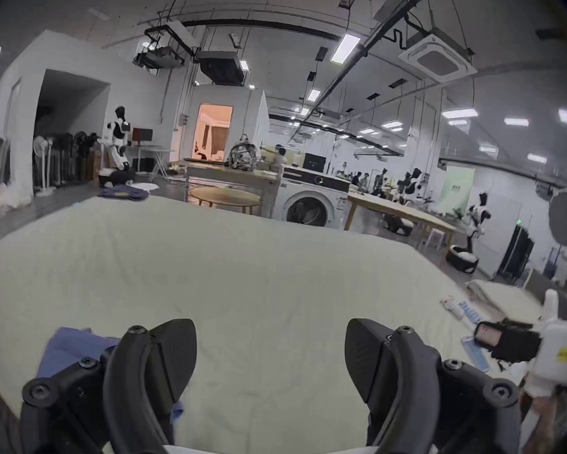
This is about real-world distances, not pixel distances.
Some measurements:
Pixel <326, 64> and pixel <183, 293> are 8.97 m apart.
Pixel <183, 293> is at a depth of 0.41 m.
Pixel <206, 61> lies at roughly 3.78 m from the camera.
